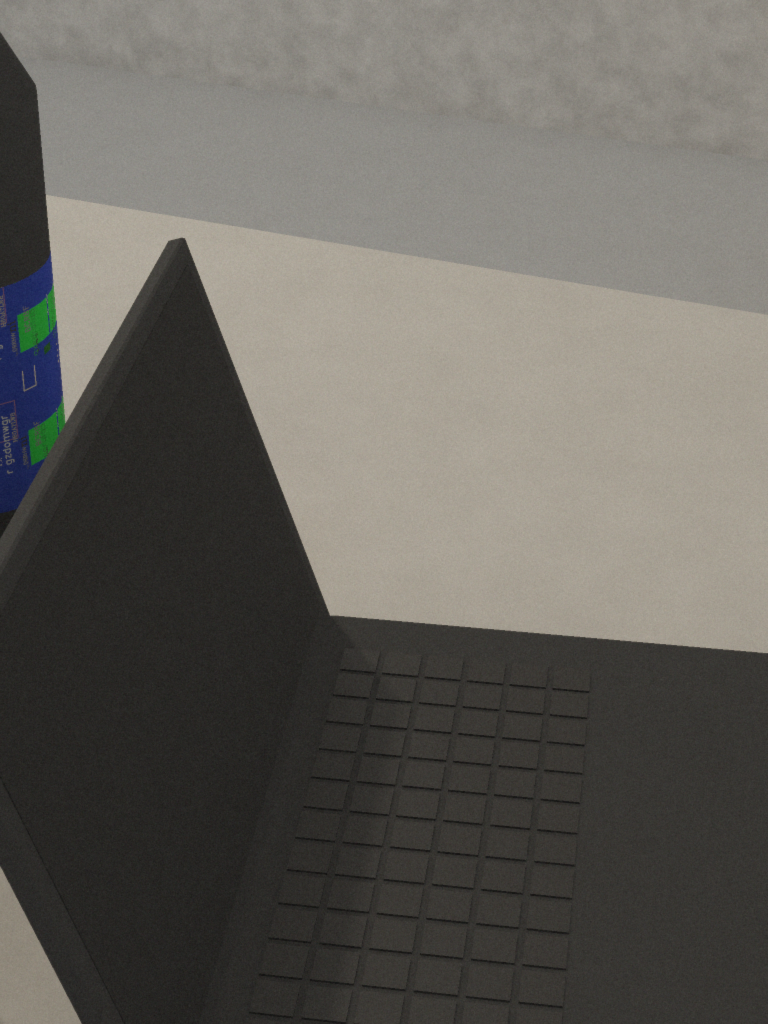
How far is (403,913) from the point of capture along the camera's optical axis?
0.75 metres

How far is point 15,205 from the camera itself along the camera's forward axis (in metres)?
0.88

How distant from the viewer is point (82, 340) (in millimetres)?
1187

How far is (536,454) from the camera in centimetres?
107.6

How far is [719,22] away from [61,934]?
353.0 cm

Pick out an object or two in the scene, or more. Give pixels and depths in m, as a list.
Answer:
- laptop [341, 756]: 0.833 m

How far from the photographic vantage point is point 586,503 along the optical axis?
1034mm

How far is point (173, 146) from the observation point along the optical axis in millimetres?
4019

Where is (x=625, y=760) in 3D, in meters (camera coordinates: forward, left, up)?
(0.835, -0.101, -0.104)

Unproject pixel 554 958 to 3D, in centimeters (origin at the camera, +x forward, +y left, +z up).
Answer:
(73.4, -6.3, -16.5)

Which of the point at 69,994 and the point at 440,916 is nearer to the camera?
the point at 69,994

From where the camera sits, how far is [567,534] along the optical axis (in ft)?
3.31

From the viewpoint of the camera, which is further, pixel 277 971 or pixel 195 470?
pixel 195 470

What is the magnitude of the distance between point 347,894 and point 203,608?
12.3cm

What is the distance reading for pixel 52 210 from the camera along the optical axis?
4.436 ft

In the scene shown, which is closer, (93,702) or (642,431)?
(93,702)

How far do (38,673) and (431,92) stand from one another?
366.9 cm

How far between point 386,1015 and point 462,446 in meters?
0.43
